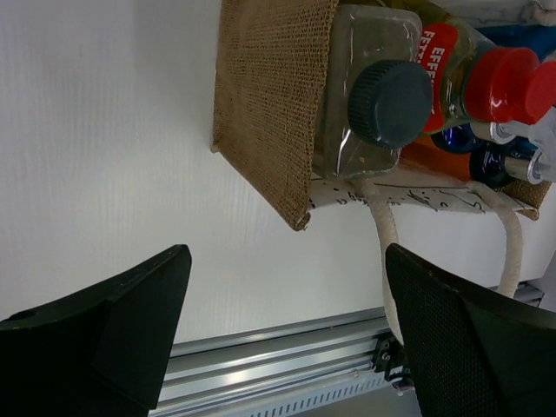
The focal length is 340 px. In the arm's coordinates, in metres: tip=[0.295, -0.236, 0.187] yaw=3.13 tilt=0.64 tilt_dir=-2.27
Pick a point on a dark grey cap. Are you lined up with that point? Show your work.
Dark grey cap: at (391, 95)
Spot straight below the gripper: (201, 163)
Offset right in the picture ≈ 0.042 m
Offset up in the picture ≈ 0.064 m
Picture right, in the arm's axes = (cos(yaw), sin(yaw)) = (cos(3.13), sin(3.13)) = (-1.000, 0.012)
Picture up, in the arm's axes = (-sin(yaw), cos(yaw)) = (-0.012, -1.000)
Move = offset right · picture right + offset up · picture up = 0.042 · (-1.000, 0.012) + 0.064 · (-0.012, -1.000) = (-0.043, -0.063) m
Target = tip + move = (0.295, -0.236) + (-0.043, -0.063) = (0.252, -0.299) m
Length of the move = √((-0.043)² + (-0.063)²) = 0.076 m
Lined up (within 0.02 m)? 0.076 ≥ 0.02, so no
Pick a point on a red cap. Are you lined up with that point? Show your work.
Red cap: at (510, 87)
Spot straight below the gripper: (201, 163)
Offset right in the picture ≈ 0.091 m
Offset up in the picture ≈ 0.067 m
Picture right, in the arm's axes = (cos(yaw), sin(yaw)) = (cos(3.13), sin(3.13)) = (-1.000, 0.012)
Picture up, in the arm's axes = (-sin(yaw), cos(yaw)) = (-0.012, -1.000)
Move = offset right · picture right + offset up · picture up = 0.091 · (-1.000, 0.012) + 0.067 · (-0.012, -1.000) = (-0.092, -0.066) m
Target = tip + move = (0.295, -0.236) + (-0.092, -0.066) = (0.203, -0.302) m
Length of the move = √((-0.092)² + (-0.066)²) = 0.113 m
Lined up (within 0.02 m)? 0.113 ≥ 0.02, so no
